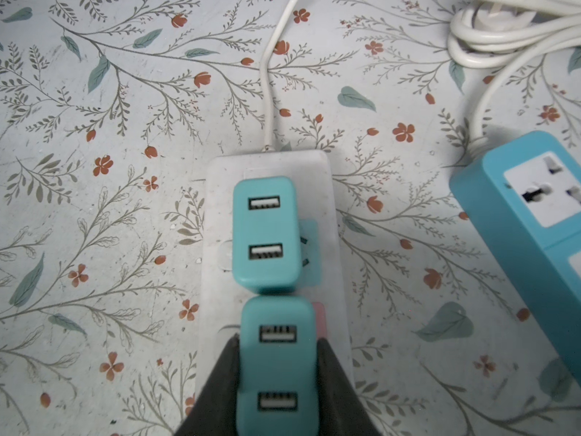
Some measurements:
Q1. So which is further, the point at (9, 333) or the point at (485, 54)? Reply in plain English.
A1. The point at (485, 54).

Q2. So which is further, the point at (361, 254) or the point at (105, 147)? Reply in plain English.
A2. The point at (105, 147).

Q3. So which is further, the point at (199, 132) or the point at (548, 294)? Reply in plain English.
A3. The point at (199, 132).

